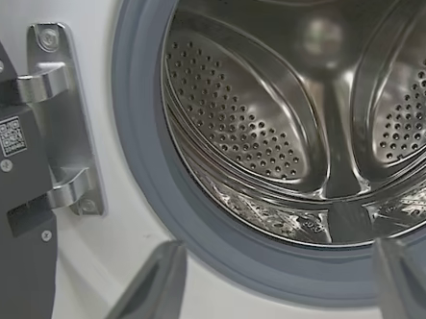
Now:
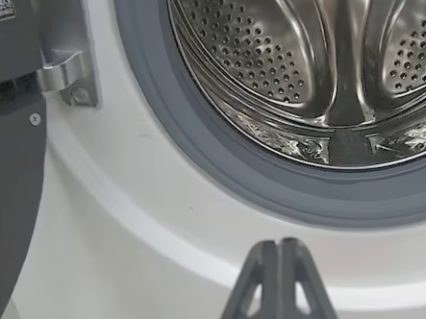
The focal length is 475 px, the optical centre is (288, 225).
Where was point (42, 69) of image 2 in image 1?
[52, 189]
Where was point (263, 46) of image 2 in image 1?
[258, 130]
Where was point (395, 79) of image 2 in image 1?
[386, 149]
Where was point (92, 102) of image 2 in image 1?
[99, 210]
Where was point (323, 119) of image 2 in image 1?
[321, 192]
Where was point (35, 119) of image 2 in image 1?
[46, 236]
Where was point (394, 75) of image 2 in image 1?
[384, 146]
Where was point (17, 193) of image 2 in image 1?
[31, 306]
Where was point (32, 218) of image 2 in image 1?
out of view
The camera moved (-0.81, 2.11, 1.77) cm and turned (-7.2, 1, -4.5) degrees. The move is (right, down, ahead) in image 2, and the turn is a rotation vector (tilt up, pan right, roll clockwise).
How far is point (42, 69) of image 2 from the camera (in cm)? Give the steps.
Same point in image 1: (52, 189)
Lens distortion: small
Corrected for the turn = (52, 189) rotated by (7.2, -1, 4.5) degrees = (43, 108)
Disparity in y = 108 - 69 = 39 px
Pixels from centre = 108 - 225 = -117 px
Depth = (focal length · move down - pixels from centre · move ahead) / disparity = (475 · 2.11 - (-117) · 1.77) / 39 = (1002.25 - (-207.09)) / 39 = 1209.34 / 39 = 31.0 cm
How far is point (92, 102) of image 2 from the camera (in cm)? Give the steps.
Same point in image 1: (99, 210)
Lens distortion: small
Corrected for the turn = (99, 210) rotated by (7.2, -1, 4.5) degrees = (91, 134)
Disparity in y = 134 - 102 = 32 px
Pixels from centre = 134 - 225 = -91 px
Depth = (focal length · move down - pixels from centre · move ahead) / disparity = (475 · 2.11 - (-91) · 1.77) / 32 = (1002.25 - (-161.07)) / 32 = 1163.32 / 32 = 36.4 cm
